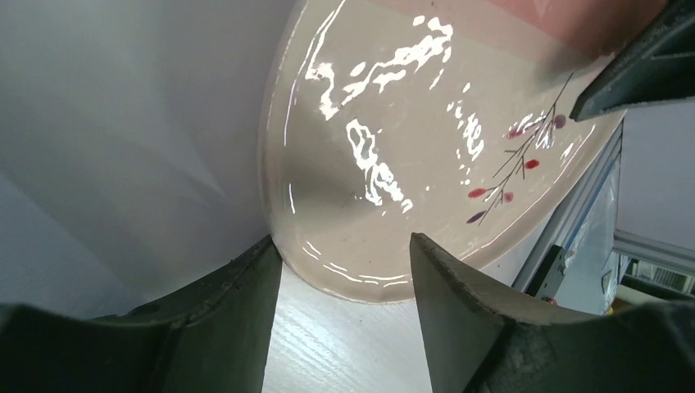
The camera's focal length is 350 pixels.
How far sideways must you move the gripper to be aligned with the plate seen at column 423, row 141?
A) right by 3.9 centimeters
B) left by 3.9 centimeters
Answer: A)
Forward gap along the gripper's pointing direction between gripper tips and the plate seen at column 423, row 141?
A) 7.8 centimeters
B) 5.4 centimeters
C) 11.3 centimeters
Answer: B)
